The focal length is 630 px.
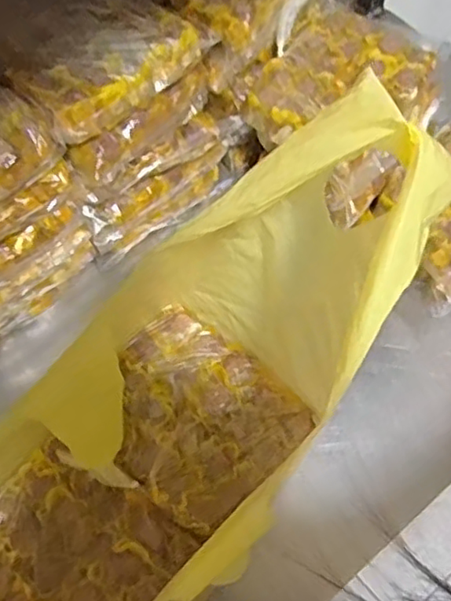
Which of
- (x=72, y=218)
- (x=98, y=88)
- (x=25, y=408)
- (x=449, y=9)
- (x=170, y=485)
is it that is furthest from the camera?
(x=449, y=9)

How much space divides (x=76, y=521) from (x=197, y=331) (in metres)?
0.156

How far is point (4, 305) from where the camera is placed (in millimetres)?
566

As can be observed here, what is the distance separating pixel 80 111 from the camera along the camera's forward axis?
50.1 centimetres

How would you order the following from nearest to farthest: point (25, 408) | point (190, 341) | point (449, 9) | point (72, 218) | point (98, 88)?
point (25, 408)
point (190, 341)
point (98, 88)
point (72, 218)
point (449, 9)

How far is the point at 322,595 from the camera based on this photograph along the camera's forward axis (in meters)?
0.500

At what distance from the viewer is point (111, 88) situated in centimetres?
50.9

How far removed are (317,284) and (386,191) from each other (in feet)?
0.885

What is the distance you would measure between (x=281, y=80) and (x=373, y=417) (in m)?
0.308

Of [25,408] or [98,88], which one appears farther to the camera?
[98,88]

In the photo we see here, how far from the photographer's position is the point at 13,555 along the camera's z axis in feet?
1.233

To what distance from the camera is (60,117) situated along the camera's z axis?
493mm

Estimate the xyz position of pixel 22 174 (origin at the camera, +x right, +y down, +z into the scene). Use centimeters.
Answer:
(-15.5, -9.4, 49.3)

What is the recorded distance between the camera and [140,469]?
1.325 ft

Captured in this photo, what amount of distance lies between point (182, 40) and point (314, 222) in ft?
0.877

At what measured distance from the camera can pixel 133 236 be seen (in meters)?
0.627

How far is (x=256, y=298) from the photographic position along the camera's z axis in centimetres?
41.5

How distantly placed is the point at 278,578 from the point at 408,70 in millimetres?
451

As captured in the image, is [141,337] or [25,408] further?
[141,337]

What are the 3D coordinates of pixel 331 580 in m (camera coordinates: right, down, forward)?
(0.090, 0.237, 0.505)

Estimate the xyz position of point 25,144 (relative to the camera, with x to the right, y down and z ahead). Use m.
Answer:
(-0.151, -0.115, 0.489)

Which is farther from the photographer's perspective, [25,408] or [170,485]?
[170,485]

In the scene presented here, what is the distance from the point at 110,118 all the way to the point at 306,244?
0.238 metres
